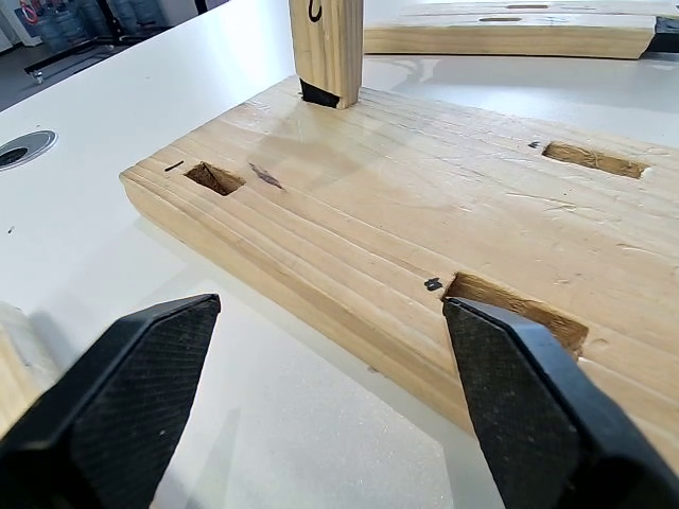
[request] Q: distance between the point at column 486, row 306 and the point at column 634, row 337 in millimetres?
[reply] 46 mm
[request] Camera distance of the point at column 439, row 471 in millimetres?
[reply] 96 mm
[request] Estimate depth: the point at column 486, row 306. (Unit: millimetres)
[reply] 81 mm
